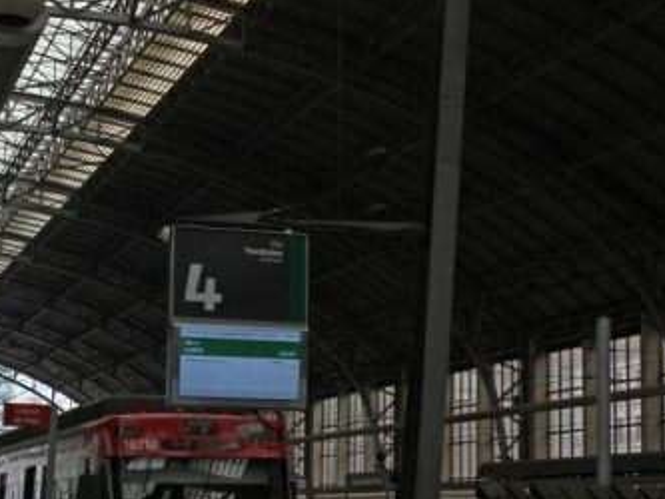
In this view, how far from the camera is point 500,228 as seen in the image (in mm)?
50384

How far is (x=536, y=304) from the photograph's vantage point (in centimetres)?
5420

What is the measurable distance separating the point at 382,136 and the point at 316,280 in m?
19.5

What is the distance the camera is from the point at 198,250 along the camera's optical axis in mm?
15058

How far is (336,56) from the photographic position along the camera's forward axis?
39.3 metres

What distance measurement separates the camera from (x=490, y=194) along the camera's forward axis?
1797 inches

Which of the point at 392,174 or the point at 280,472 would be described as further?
the point at 392,174

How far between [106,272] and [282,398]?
178 ft

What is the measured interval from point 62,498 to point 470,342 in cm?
3621

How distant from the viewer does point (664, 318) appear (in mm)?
44038

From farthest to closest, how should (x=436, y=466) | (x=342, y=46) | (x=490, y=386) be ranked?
(x=490, y=386), (x=342, y=46), (x=436, y=466)

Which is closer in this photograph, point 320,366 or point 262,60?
point 262,60

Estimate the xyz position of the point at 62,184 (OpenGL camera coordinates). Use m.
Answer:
(-10.98, 2.64, -57.32)

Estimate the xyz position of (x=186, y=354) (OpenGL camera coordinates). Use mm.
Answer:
(-1577, -1138, -15151)

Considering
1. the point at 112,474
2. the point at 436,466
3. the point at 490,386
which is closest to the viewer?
the point at 436,466

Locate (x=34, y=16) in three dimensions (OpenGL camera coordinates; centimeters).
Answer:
(-272, 213, -1290)

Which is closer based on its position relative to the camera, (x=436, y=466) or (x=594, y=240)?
(x=436, y=466)

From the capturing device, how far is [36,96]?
151ft

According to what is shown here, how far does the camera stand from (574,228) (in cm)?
4651

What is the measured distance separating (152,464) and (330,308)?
44.9 m

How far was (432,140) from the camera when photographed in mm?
15171

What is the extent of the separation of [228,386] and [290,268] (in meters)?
1.47

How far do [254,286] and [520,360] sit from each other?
4257 centimetres
